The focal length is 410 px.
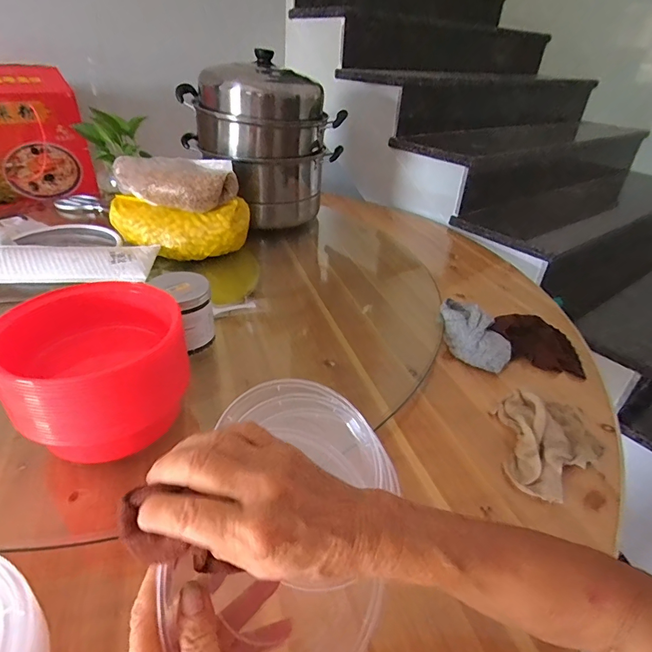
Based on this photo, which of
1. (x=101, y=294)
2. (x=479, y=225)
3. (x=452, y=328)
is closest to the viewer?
(x=101, y=294)

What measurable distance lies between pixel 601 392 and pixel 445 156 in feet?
2.355

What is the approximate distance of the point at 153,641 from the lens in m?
0.224

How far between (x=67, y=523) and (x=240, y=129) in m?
0.774

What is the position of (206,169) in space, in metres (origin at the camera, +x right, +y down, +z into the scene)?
(-0.215, -0.282, 0.736)

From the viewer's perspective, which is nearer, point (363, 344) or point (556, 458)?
point (556, 458)

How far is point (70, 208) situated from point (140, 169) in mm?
365

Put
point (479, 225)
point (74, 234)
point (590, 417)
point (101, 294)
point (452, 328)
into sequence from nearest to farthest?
point (101, 294) < point (590, 417) < point (452, 328) < point (74, 234) < point (479, 225)

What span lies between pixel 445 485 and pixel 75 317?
16.90 inches

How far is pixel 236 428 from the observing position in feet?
0.875

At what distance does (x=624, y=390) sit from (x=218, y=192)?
959 mm

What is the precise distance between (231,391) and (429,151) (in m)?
0.879

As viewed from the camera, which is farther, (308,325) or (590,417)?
(308,325)

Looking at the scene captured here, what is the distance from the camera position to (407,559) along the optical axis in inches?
9.48

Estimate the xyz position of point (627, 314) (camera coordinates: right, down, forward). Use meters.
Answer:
(0.877, -0.034, 1.189)

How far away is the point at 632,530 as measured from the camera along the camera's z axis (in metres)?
0.971

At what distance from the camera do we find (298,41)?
1362 millimetres

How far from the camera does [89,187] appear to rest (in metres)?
1.145

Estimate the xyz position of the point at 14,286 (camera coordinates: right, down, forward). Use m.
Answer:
(-0.516, -0.065, 0.677)

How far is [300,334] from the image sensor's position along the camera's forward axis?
669 mm

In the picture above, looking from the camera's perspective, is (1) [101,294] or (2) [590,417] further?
(2) [590,417]

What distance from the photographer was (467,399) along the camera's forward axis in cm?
57.3

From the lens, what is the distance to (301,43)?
1356 millimetres
